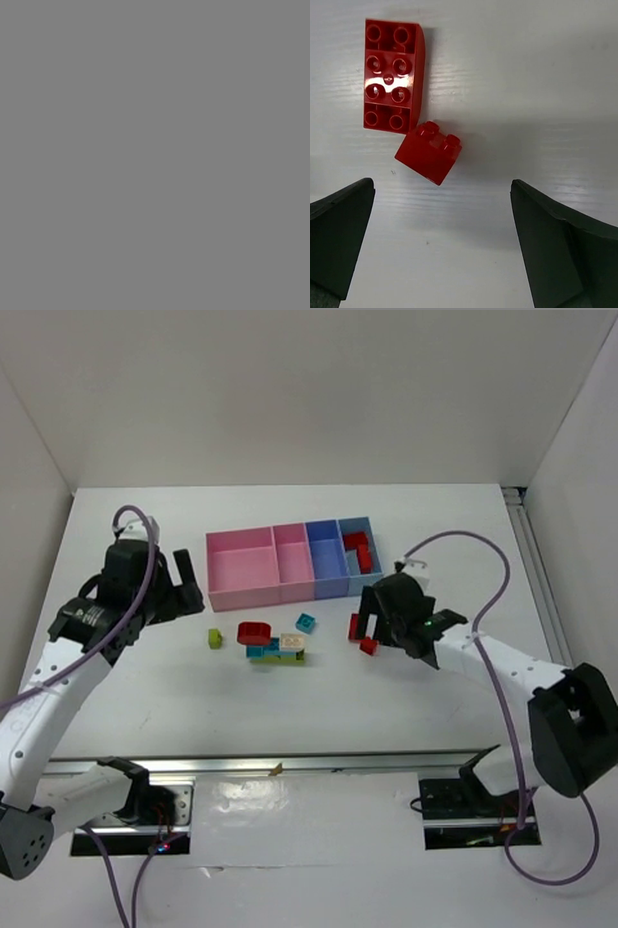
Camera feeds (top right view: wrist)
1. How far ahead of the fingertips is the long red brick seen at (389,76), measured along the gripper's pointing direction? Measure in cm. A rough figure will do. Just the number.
4
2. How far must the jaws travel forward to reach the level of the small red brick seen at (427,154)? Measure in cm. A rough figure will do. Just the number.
1
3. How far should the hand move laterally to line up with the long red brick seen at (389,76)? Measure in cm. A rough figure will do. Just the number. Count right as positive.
-3
